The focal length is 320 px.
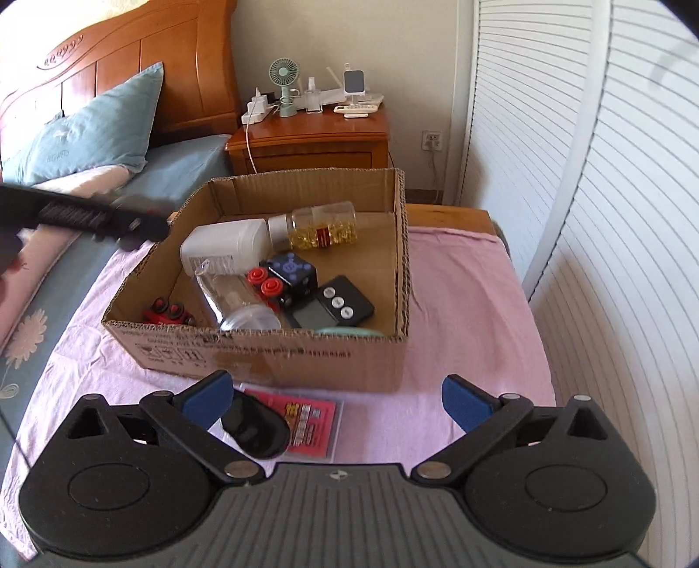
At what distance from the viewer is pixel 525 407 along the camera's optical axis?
78mm

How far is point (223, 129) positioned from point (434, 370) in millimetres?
1074

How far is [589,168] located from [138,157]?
115.2 cm

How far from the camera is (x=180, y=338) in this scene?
0.222m

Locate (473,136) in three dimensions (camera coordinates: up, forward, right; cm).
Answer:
(60.9, 102.7, 50.5)

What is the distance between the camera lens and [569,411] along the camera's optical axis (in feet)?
0.229

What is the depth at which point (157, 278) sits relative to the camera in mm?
304

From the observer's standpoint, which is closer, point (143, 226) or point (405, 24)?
point (143, 226)

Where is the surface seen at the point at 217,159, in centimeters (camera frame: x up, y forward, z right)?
(41.9, 86.1, -36.1)

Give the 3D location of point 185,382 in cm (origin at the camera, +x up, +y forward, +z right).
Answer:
(-7.7, 27.5, -14.3)

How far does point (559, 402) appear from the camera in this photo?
1.537ft

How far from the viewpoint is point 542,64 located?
45.4 cm

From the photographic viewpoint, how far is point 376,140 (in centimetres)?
82.8

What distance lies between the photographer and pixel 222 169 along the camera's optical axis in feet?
2.931

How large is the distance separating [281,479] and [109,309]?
0.269m

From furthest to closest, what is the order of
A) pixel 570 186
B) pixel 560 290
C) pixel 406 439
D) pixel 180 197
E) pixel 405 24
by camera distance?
pixel 405 24 > pixel 180 197 > pixel 560 290 > pixel 570 186 > pixel 406 439

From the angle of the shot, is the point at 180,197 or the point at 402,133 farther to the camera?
the point at 402,133

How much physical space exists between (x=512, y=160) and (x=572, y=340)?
53.4 centimetres

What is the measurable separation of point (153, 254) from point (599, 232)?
0.592 m

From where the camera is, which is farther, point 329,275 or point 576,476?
point 329,275

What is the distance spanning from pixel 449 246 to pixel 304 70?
1.032 meters

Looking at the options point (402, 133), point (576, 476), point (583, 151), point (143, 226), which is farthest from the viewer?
point (402, 133)

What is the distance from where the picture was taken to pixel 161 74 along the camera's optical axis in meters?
0.824
